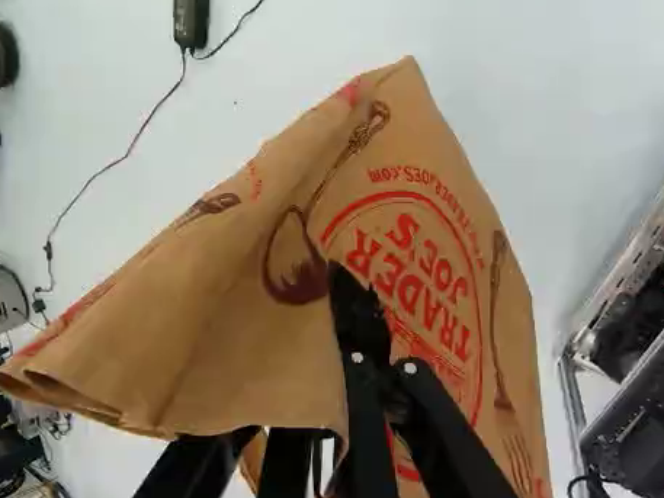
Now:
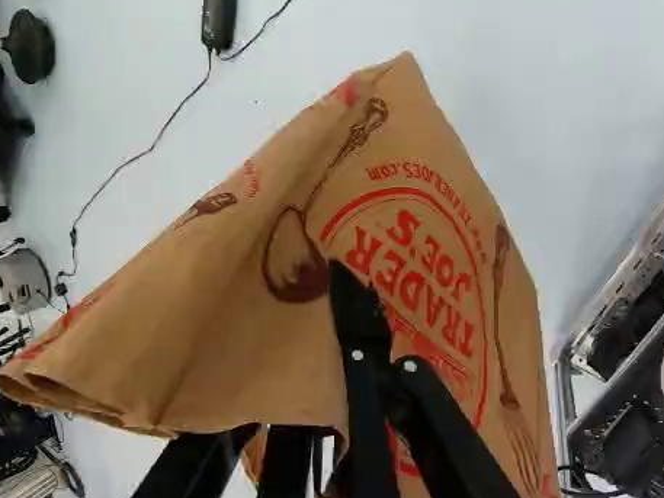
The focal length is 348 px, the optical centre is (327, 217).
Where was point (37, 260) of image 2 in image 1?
[11, 277]
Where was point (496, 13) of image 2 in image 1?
[482, 4]
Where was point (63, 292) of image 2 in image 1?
[41, 309]
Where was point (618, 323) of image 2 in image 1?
[620, 318]
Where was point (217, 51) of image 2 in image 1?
[191, 50]
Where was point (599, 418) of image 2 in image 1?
[612, 423]
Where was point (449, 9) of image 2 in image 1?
[434, 0]
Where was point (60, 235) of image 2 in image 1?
[34, 250]
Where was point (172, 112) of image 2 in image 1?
[146, 117]
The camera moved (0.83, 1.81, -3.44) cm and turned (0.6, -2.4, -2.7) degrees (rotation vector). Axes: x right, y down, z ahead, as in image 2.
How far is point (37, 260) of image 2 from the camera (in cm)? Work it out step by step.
Match in image 1: (11, 277)
Lens distortion: small
With the camera's turn undone = (11, 277) rotated by (-0.6, 2.4, 2.7) degrees = (34, 264)
Disparity in y = 264 - 260 = 4 px, too small to triangulate
Depth by eye ≈ 202.8 cm
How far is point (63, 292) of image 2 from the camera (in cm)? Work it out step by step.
Match in image 1: (41, 309)
Lens distortion: small
With the camera's turn undone = (41, 309) rotated by (-0.6, 2.4, 2.7) degrees = (60, 297)
Disparity in y = 297 - 292 = 5 px, too small to triangulate
Depth by eye ≈ 195.8 cm
